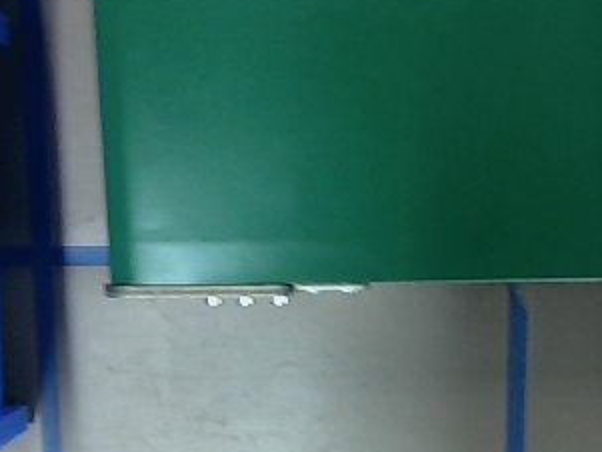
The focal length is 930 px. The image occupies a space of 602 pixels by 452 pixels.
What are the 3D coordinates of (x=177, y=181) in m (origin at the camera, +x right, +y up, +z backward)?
(-0.052, 0.018, -0.402)

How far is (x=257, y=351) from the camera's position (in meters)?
0.472

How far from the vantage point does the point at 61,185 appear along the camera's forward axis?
476mm

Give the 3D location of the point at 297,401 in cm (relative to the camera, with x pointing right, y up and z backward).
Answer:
(-0.2, -9.0, -47.1)

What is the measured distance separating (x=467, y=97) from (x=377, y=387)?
0.520 feet

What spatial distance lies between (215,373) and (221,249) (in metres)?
0.099

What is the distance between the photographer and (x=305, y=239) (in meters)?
0.398

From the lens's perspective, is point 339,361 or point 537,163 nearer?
point 537,163

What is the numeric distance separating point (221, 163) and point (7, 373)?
174mm

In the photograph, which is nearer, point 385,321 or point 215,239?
point 215,239

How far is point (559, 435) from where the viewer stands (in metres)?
0.461

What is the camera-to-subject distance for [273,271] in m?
0.398

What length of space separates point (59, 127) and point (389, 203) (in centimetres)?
17.8

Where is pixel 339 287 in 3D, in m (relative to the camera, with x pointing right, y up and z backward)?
(0.016, -0.026, -0.398)

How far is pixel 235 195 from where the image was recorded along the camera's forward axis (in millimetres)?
400

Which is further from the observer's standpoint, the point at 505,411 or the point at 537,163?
the point at 505,411

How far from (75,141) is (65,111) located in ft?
0.049

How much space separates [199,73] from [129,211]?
65mm

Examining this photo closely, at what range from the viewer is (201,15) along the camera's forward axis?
1.311 ft

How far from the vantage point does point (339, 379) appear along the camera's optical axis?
0.469 meters

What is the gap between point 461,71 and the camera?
1.290ft
